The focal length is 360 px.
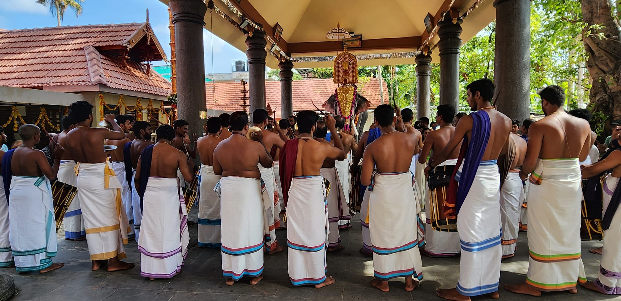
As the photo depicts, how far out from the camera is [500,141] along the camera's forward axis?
9.96 ft

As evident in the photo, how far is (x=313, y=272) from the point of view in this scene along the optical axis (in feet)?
11.0

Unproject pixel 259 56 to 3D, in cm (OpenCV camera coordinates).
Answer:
(-122, -225, 863)

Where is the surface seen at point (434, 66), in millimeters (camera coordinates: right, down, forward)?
(6043, -4080, 17516)

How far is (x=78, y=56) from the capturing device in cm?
1023

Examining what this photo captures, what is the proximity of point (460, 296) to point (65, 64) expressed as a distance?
1119 cm

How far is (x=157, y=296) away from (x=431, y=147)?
3076 mm

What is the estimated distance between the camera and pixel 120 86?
9.69 meters

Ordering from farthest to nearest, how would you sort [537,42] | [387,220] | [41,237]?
[537,42] → [41,237] → [387,220]

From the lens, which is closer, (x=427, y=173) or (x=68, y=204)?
(x=427, y=173)

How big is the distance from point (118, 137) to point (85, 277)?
4.96ft

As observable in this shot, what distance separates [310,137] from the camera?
3.42 meters

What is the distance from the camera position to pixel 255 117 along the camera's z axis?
162 inches

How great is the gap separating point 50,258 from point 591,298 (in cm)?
535

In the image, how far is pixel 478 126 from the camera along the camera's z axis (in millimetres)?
3006

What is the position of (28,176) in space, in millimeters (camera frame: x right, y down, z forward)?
(-2981, 271, 3807)

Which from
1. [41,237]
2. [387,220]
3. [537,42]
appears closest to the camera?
[387,220]

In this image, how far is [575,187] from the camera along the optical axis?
304 centimetres

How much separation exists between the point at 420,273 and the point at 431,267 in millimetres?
602

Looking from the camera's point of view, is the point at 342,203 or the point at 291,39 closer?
the point at 342,203

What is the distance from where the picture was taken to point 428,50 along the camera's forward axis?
440 inches

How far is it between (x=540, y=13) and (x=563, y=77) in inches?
218

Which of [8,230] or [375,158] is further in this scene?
[8,230]
